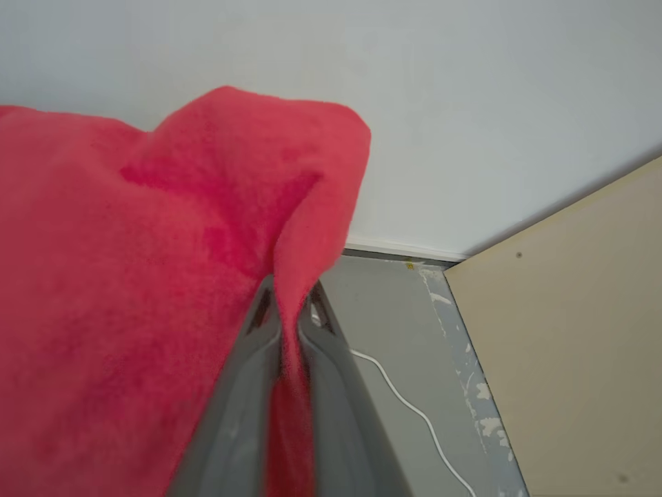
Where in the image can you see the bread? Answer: not visible
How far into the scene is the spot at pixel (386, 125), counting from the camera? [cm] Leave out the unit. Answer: 46.2
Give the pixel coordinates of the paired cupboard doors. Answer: not in this picture
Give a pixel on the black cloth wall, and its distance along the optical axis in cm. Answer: not in frame
